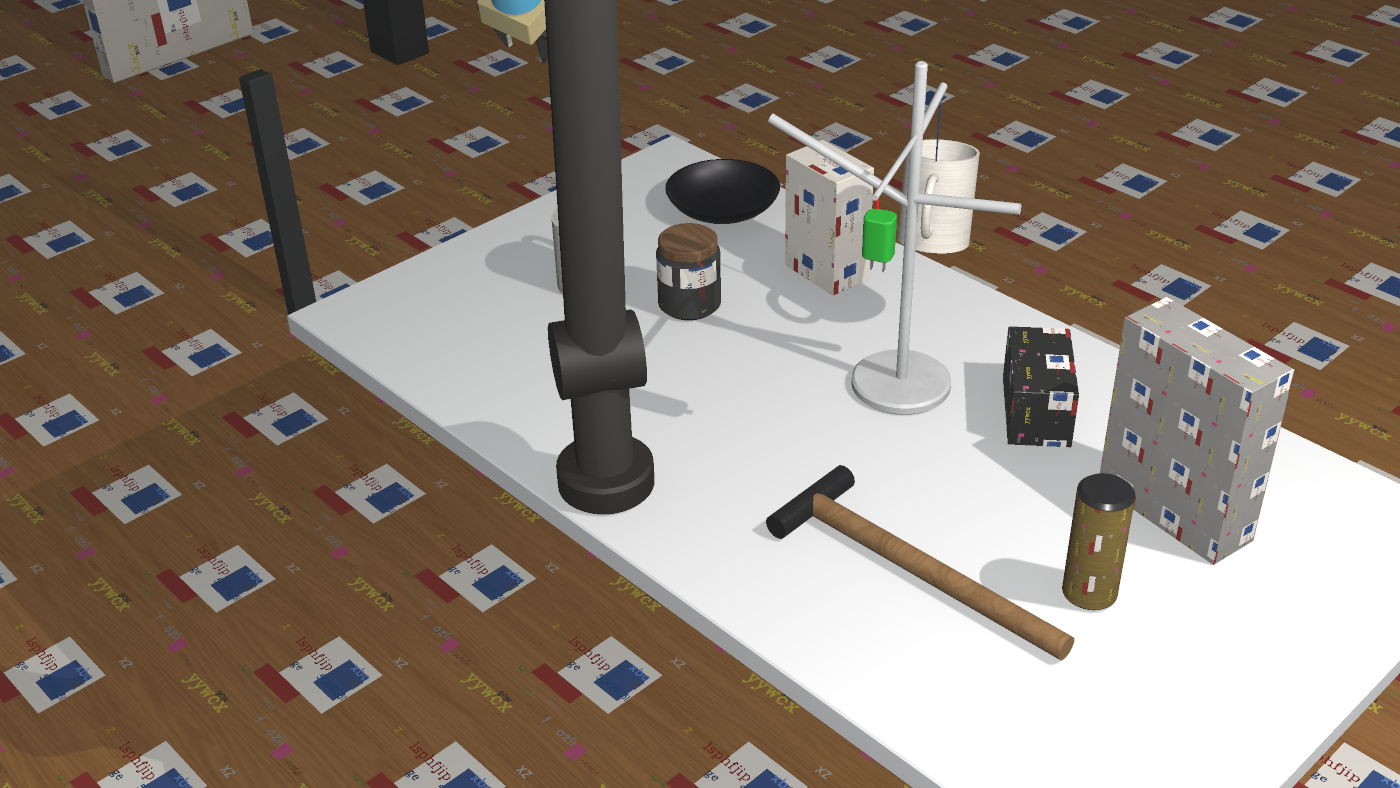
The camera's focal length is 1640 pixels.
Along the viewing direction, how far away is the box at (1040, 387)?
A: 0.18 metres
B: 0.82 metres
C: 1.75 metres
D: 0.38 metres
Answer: C: 1.75 metres
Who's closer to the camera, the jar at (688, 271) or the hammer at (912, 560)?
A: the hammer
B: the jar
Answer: A: the hammer
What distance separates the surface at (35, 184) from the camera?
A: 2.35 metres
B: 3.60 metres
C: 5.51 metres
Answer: B: 3.60 metres
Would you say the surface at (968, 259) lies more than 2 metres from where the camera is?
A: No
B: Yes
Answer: B: Yes
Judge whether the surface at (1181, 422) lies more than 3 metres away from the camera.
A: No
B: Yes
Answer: A: No
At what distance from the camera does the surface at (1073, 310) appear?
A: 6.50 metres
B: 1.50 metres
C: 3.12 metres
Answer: C: 3.12 metres
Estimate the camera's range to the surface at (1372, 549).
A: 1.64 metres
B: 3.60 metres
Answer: A: 1.64 metres
